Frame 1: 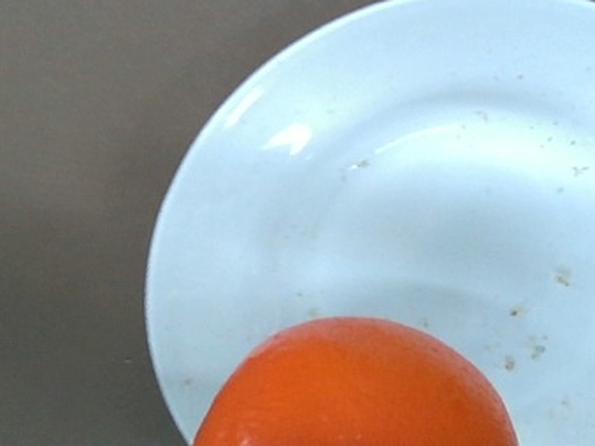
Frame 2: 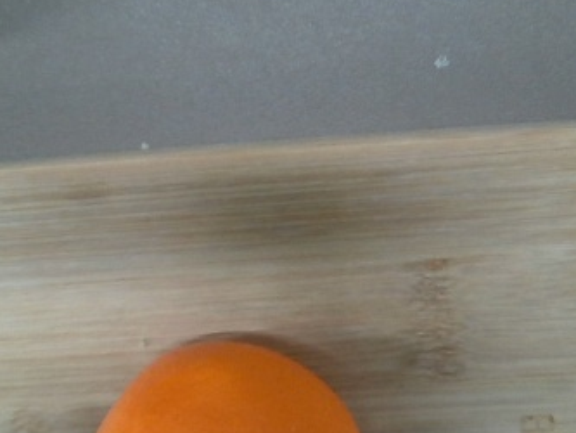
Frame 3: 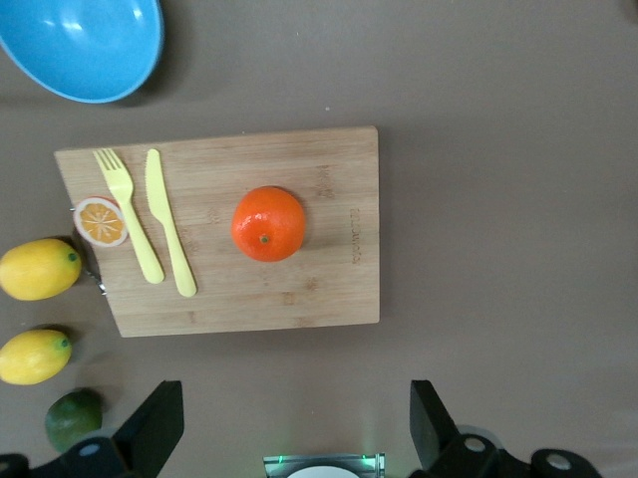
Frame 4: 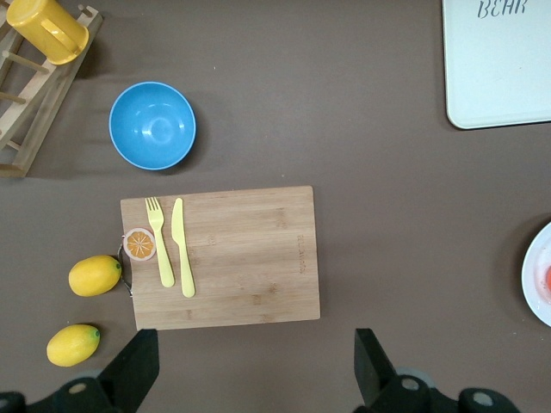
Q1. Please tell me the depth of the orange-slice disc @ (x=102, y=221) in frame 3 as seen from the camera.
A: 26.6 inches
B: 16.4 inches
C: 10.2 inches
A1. B

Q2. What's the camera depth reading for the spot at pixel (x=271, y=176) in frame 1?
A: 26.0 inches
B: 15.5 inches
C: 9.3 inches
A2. C

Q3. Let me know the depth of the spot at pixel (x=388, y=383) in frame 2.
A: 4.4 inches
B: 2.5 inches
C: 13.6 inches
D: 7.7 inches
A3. D

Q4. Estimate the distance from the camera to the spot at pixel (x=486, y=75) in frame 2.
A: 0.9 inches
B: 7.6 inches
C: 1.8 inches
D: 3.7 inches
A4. B

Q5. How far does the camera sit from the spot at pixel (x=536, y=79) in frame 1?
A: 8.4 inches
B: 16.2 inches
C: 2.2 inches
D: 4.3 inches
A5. A

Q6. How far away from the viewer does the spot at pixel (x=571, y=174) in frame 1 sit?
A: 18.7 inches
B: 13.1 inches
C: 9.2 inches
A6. C

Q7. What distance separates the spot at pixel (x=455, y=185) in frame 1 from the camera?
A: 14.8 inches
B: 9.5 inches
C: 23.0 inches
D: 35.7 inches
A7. B

